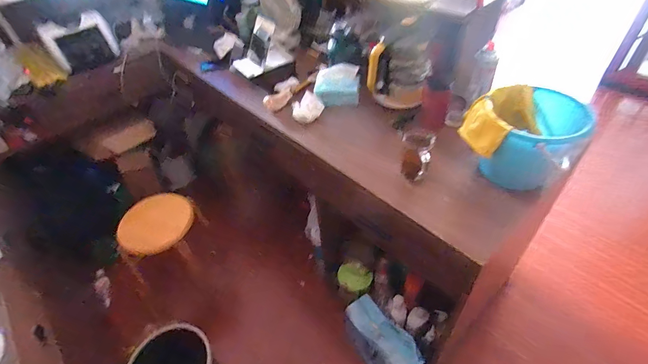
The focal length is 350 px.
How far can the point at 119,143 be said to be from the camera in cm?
173.9

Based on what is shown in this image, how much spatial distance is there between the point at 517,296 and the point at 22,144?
112.46 inches

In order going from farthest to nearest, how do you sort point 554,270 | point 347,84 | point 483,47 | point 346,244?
point 554,270, point 346,244, point 347,84, point 483,47

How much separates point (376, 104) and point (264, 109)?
0.370 m

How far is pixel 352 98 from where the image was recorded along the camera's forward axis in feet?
3.757

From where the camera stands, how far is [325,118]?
114.3 centimetres

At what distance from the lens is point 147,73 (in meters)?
1.684

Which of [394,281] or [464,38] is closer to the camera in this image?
[464,38]

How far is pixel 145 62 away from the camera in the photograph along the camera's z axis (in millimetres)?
1652

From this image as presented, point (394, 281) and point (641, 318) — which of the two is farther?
point (641, 318)

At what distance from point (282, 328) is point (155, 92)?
135.3 cm

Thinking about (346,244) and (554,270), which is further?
(554,270)

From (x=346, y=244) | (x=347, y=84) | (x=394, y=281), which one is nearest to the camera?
(x=347, y=84)

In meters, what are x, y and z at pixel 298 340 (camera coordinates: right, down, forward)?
(-0.125, 0.772, 1.684)

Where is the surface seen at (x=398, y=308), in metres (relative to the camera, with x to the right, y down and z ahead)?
(0.274, 0.467, 1.277)

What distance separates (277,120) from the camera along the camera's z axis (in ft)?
3.789

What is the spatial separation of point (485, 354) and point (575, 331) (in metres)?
0.869

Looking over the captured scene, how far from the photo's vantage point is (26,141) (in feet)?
4.956

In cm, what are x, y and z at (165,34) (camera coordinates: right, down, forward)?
(-80.2, -74.6, 174.9)

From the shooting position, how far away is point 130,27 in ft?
5.610

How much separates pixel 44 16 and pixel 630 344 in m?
3.208

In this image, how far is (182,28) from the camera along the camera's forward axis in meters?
1.741

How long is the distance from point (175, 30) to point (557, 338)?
270.0 centimetres
